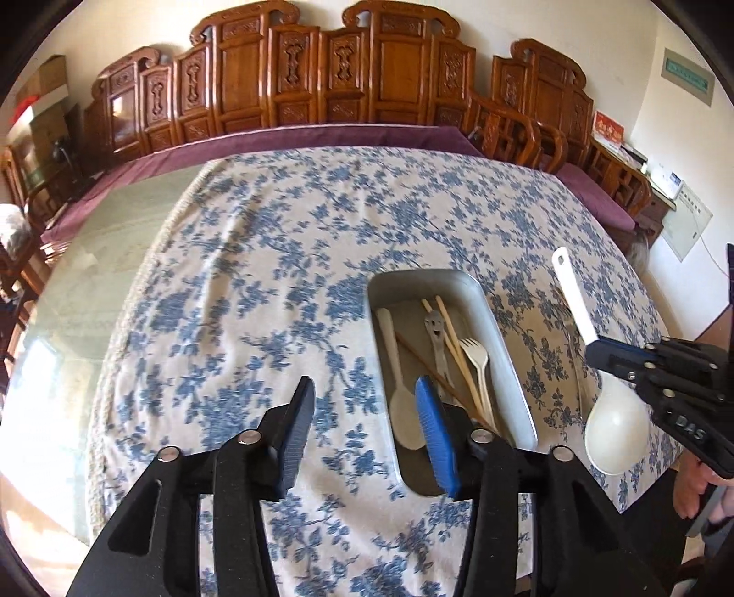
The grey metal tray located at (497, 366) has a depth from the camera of 25.0 centimeters.
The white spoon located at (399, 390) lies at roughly 25.8 centimeters from the camera.
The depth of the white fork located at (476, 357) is 26.5 centimeters.
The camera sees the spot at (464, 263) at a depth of 37.6 centimeters.
